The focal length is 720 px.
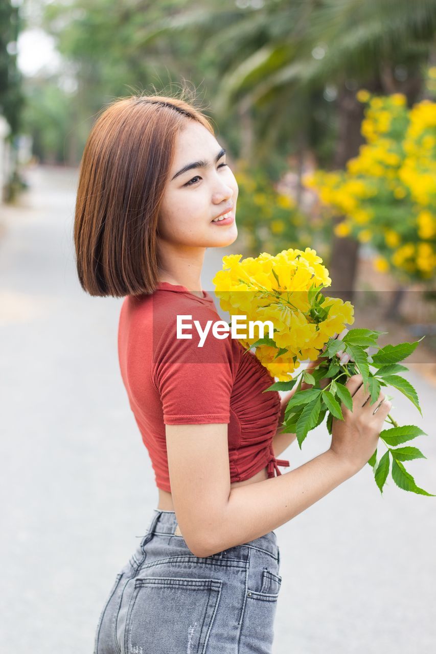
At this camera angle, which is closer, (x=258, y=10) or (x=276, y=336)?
(x=276, y=336)

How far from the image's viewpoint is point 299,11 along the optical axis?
11797 mm

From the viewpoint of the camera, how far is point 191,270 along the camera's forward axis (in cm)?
151

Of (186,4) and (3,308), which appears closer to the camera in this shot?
(3,308)

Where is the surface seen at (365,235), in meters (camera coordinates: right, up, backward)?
(1.57, 0.97, -7.75)

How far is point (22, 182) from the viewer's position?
102ft

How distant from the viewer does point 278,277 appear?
4.47 ft

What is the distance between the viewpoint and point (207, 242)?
1458mm

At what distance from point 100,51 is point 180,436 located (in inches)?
850

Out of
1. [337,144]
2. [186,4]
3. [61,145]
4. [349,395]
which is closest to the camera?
[349,395]

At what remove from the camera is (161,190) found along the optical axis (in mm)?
1380

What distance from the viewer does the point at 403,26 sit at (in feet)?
24.8

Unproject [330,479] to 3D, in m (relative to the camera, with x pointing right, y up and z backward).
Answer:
(0.21, -0.29, -1.38)

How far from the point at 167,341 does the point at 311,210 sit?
57.8ft

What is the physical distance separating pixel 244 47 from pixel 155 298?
1311 cm

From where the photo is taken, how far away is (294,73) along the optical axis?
398 inches

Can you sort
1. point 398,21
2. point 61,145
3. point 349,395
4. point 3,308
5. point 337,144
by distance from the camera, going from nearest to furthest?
point 349,395
point 398,21
point 3,308
point 337,144
point 61,145

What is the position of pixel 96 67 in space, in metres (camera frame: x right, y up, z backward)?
(-6.40, 13.65, -38.16)

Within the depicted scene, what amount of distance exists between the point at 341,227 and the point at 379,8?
2.32m

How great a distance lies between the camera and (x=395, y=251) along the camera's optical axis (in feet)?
24.9

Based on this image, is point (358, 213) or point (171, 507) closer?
point (171, 507)

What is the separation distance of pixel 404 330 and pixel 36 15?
75.5 feet

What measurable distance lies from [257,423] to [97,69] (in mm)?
39744
